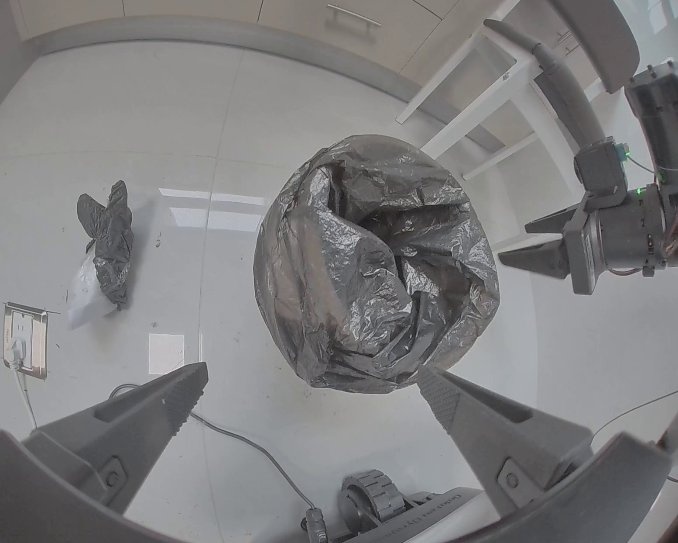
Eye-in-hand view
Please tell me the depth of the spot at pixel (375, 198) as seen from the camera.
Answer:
21.0 centimeters
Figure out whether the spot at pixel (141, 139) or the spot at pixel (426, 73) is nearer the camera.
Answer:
The spot at pixel (141, 139)
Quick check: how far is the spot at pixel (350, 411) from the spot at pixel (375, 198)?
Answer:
38.4 centimeters
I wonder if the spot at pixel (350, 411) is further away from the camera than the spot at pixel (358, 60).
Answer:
No
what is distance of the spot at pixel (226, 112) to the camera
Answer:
39.5 centimeters
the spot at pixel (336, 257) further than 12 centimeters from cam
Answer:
Yes
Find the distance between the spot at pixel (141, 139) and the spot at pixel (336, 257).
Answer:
48.2 centimeters
